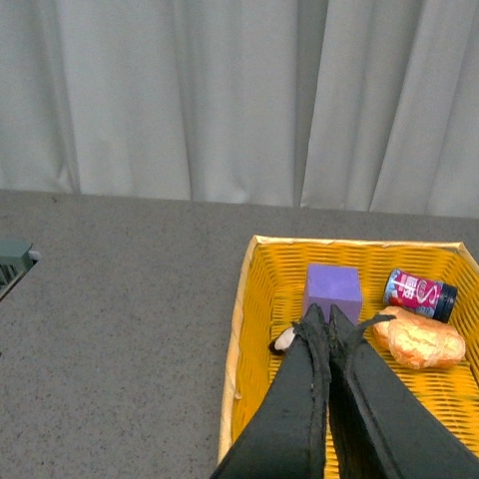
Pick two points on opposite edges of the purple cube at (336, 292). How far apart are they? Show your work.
Actual size ≈ 6.0 cm
Endpoints: (306, 290), (361, 295)
Size in the image = √((361 − 306)² + (295 − 290)²) = 55 px
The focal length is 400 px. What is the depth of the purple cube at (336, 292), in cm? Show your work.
Depth = focal length × actual size / size in the image = 400 × 6.0 / 55 = 43.6 cm
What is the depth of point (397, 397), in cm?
6.8
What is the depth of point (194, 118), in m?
0.650
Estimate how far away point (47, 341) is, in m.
0.436
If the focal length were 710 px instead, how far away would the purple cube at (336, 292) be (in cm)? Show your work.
Depth = focal length × actual size / size in the image = 710 × 6.0 / 55 = 77.5 cm
